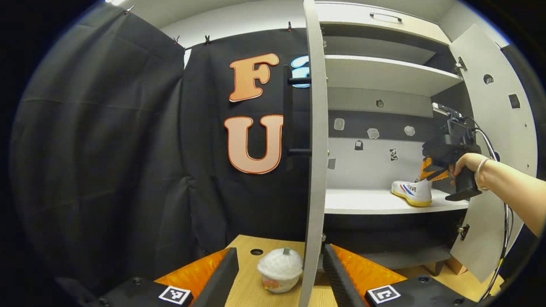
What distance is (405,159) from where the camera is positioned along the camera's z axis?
0.584 m

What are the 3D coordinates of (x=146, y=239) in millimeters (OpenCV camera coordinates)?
(-599, 437, 611)

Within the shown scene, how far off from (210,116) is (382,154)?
885 mm

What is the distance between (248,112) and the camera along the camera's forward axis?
0.924 metres

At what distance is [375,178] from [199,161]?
2.877 ft

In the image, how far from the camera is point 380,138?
2.035 ft

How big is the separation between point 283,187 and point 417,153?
642mm

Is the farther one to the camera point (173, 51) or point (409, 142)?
point (173, 51)

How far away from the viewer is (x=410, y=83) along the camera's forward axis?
1.511ft

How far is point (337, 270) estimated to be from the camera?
0.094 meters

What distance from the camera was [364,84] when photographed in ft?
1.854

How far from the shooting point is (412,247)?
0.374 metres

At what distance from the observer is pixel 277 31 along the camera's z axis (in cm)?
89.9

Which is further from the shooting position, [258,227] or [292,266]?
[258,227]

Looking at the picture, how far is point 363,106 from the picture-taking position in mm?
620

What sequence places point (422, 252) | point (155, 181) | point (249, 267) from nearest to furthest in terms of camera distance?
point (422, 252) < point (249, 267) < point (155, 181)

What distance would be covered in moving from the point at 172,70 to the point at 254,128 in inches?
26.74

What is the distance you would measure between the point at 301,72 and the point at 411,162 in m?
0.699

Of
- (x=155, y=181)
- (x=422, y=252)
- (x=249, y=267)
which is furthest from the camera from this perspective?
(x=155, y=181)

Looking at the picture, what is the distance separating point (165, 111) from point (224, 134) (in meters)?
0.371

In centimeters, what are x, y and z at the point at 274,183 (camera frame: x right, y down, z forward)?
(0.7, 16.7, 89.3)

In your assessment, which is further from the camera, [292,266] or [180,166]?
[180,166]

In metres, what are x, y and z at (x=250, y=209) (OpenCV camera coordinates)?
(-0.119, 0.338, 0.928)
